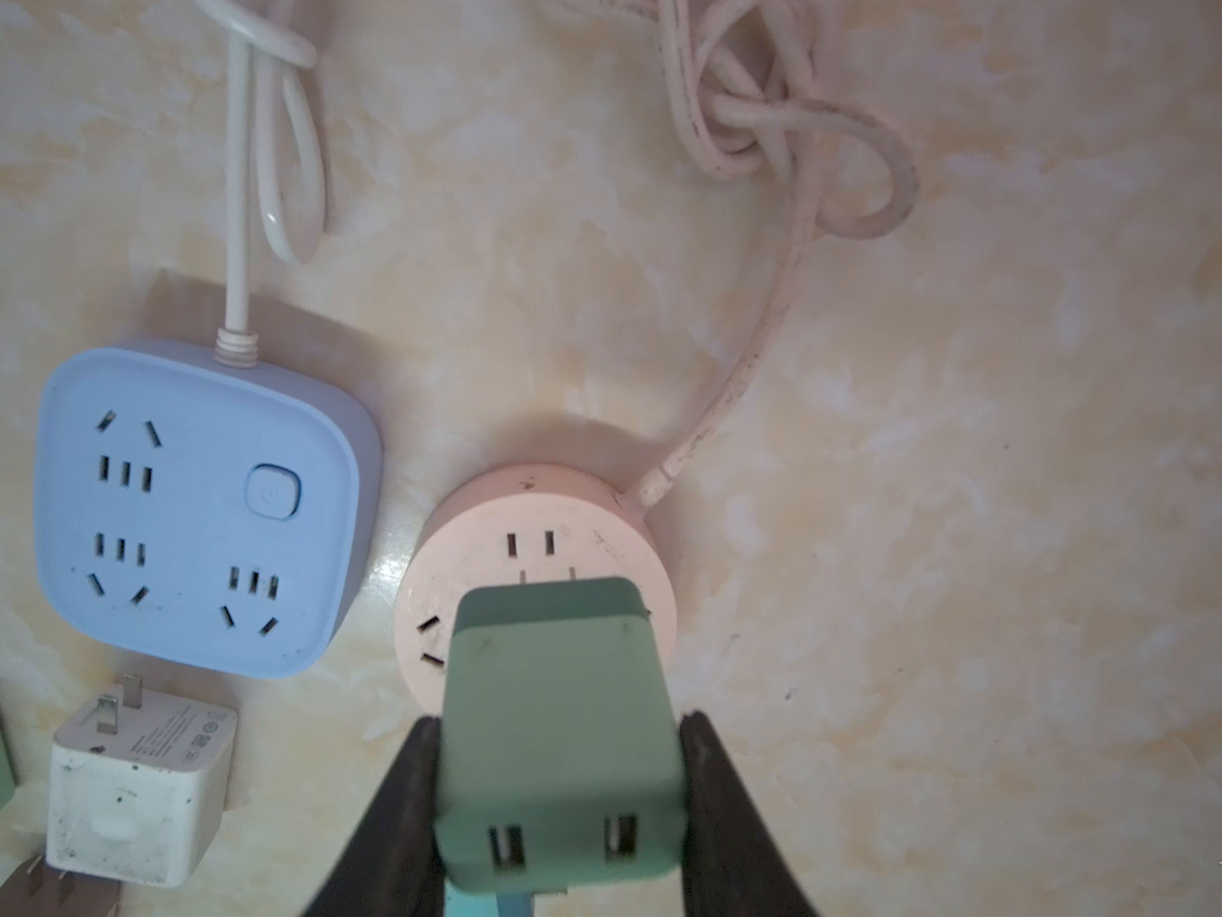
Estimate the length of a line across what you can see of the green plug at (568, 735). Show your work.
Real size: about 3.7 cm
Edge pixels: (441, 745), (676, 727)
Apparent size = sqrt((676 - 441)^2 + (745 - 727)^2) = 236 px
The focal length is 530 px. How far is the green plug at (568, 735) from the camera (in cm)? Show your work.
Distance = focal length * real size / apparent size = 530 * 3.7 / 236 = 8.3 cm
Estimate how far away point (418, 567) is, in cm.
17.7
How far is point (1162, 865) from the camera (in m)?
0.270
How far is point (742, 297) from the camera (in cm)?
18.5
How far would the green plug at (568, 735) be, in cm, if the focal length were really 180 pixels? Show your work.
Distance = focal length * real size / apparent size = 180 * 3.7 / 236 = 2.8 cm
